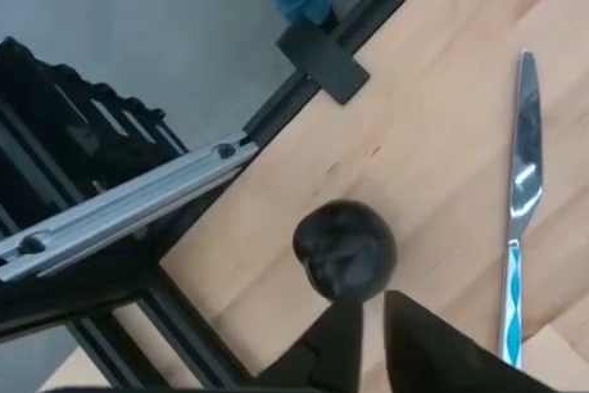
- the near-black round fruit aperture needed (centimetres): 5
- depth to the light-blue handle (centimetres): 23
